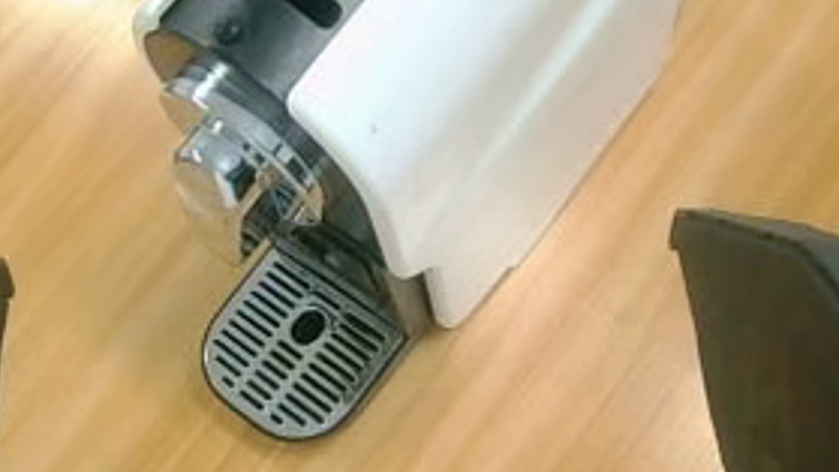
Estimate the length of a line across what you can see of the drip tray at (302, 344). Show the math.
Physical span ≈ 8.3 cm
Opposite edges: (228, 299), (363, 400)
Span in the image = sqrt((363 - 228)^2 + (400 - 299)^2) = 169 px
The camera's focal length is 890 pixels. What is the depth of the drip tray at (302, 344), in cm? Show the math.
Depth = focal length * physical span / span in the image = 890 * 8.3 / 169 = 43.7 cm
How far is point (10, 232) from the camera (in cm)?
49.5
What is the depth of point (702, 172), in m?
0.44
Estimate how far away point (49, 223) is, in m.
0.49
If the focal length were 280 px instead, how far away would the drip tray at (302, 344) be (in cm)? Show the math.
Depth = focal length * physical span / span in the image = 280 * 8.3 / 169 = 13.8 cm
